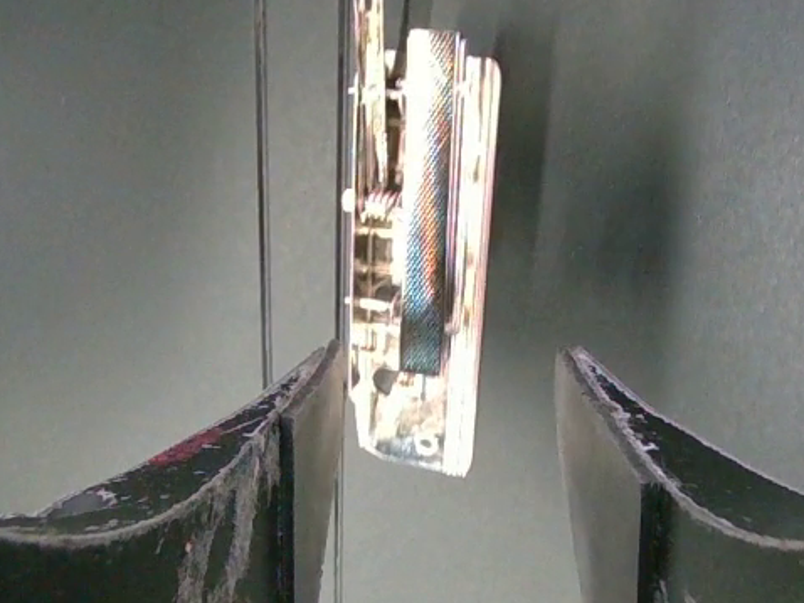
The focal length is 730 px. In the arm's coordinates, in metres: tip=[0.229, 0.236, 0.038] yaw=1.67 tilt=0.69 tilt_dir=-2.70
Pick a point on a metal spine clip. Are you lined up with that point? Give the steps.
Metal spine clip: at (419, 240)
Spot straight below the gripper: (468, 337)
Offset right in the picture ~ -0.010 m
Offset up in the picture ~ 0.022 m
Picture right, in the arm's axes = (cos(yaw), sin(yaw)) = (cos(1.67), sin(1.67)) = (-0.099, 0.995)
Picture up, in the arm's axes = (-sin(yaw), cos(yaw)) = (-0.995, -0.099)
Move = offset right * picture right + offset up * picture up = -0.010 * (-0.099, 0.995) + 0.022 * (-0.995, -0.099) = (-0.021, -0.012) m
Goal = tip + move = (0.229, 0.236) + (-0.021, -0.012) = (0.208, 0.224) m
Distance to move = sqrt((-0.021)**2 + (-0.012)**2) = 0.024 m
Lined up (within 0.02 m)? 0.024 >= 0.02, so no
